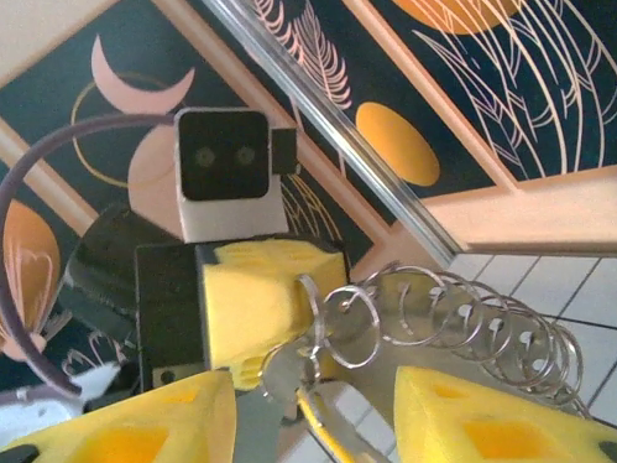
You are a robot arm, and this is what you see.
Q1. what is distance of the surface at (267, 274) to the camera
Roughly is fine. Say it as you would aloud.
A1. Fifteen centimetres.

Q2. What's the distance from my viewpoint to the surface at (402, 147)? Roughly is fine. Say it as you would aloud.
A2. Eighty centimetres.

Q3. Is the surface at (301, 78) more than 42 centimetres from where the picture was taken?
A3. Yep.

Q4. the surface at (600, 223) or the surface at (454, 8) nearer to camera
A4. The surface at (454, 8).

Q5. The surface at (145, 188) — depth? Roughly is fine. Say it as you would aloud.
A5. Seventy-nine centimetres.

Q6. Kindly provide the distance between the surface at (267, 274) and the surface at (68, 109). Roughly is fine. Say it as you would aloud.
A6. Seventy-four centimetres.

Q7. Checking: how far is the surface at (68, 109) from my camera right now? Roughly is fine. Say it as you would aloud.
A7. Seventy-six centimetres.

